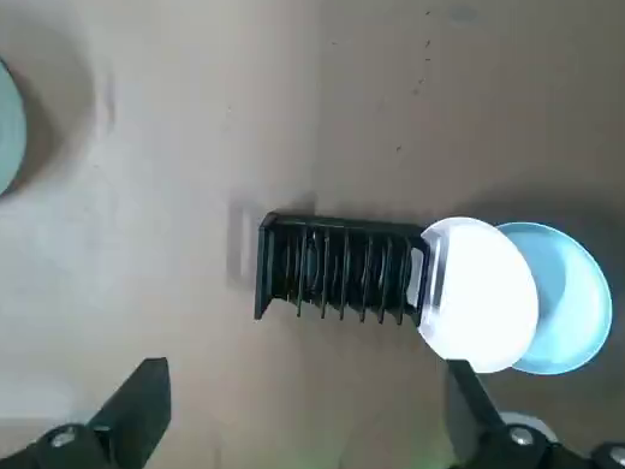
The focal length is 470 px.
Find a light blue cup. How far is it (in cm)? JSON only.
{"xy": [572, 289], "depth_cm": 54.5}
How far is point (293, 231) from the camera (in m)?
0.60
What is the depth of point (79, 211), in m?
0.63
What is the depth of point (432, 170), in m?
0.61
